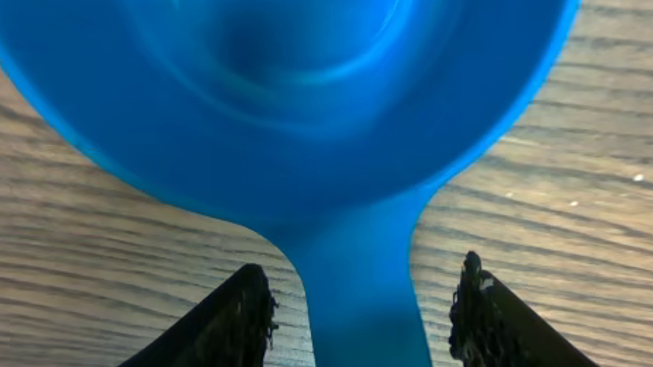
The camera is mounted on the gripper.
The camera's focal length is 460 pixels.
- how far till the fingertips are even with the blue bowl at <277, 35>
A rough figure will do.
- Estimated 0.03 metres.
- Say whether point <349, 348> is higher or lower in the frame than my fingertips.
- Point <349, 348> is lower in the frame.
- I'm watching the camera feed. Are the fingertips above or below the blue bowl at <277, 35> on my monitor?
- The fingertips appear below the blue bowl at <277, 35> in the photo.
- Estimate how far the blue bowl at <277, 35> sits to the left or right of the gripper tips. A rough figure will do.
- Roughly 0.02 metres to the left.
